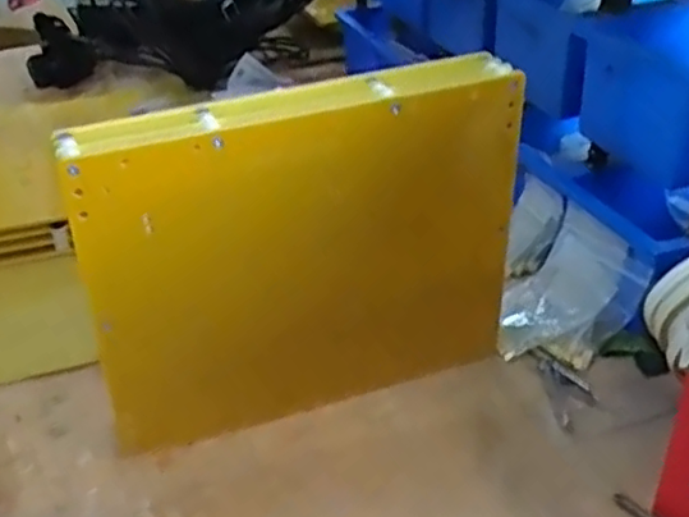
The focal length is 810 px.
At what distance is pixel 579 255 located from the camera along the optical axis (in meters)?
0.55

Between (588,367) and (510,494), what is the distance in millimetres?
135

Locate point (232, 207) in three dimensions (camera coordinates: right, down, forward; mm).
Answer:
(-58, -26, 413)

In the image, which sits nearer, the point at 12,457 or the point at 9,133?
the point at 12,457

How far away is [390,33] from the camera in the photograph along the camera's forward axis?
91.9 centimetres

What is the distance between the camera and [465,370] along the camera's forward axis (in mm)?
524

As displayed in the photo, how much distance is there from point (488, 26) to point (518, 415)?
0.32 m

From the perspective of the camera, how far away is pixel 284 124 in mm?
397

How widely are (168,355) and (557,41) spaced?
1.089ft

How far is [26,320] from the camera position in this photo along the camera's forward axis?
63.5 centimetres

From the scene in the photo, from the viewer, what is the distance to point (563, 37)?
0.55m

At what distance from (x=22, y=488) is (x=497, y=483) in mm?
263

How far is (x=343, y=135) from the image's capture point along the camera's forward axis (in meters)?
0.41

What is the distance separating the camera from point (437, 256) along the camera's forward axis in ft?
1.53

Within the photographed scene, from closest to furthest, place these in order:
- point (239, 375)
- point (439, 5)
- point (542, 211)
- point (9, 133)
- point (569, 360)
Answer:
point (239, 375) → point (569, 360) → point (542, 211) → point (439, 5) → point (9, 133)

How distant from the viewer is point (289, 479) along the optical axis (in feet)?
1.47

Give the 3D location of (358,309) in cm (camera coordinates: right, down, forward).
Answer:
(0.8, 2.9, 46.4)

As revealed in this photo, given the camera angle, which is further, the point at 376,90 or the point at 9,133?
the point at 9,133

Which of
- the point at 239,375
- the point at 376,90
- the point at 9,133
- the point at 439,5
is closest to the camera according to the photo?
the point at 376,90

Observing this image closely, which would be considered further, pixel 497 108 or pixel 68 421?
pixel 68 421

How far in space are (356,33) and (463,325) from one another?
529 millimetres

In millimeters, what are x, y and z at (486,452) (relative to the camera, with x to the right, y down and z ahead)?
(77, 105, 450)

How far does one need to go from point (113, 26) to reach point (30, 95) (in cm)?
13.6
